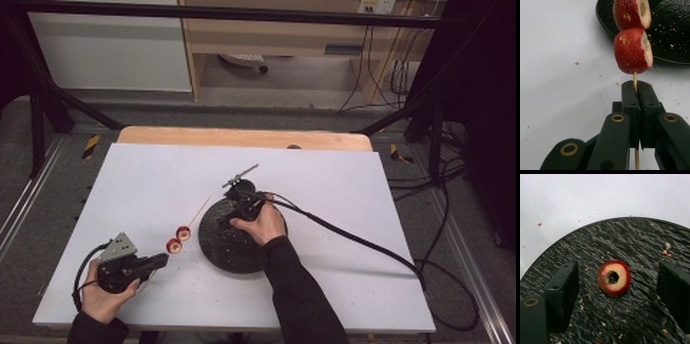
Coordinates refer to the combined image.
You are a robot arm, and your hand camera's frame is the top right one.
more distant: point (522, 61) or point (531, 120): Point (522, 61).
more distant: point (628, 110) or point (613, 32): Point (613, 32).
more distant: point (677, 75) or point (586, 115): Point (677, 75).
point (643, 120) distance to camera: 3.0 inches.
